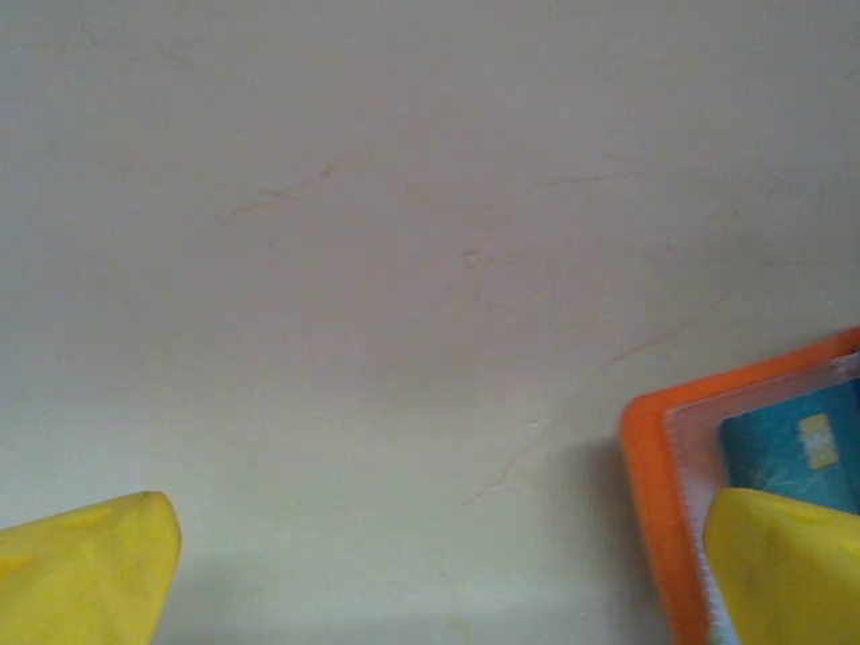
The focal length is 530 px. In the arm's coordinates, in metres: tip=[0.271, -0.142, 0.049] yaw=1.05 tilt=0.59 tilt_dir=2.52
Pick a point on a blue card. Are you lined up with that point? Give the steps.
Blue card: at (796, 446)
Going straight down, the gripper lands at: (429, 485)
Gap right in the picture ≈ 0.085 m
Gap up in the picture ≈ 0.008 m
Picture right, in the arm's axes = (cos(yaw), sin(yaw)) = (cos(1.05), sin(1.05)) = (0.498, 0.867)
Picture up, in the arm's axes = (-sin(yaw), cos(yaw)) = (-0.867, 0.498)
Move = gap right * picture right + gap up * picture up = 0.085 * (0.498, 0.867) + 0.008 * (-0.867, 0.498) = (0.035, 0.078) m
Goal = tip + move = (0.271, -0.142) + (0.035, 0.078) = (0.306, -0.064) m
Distance to move = sqrt(0.035^2 + 0.078^2) = 0.085 m
Lined up (within 0.02 m)? 0.085 >= 0.02, so no
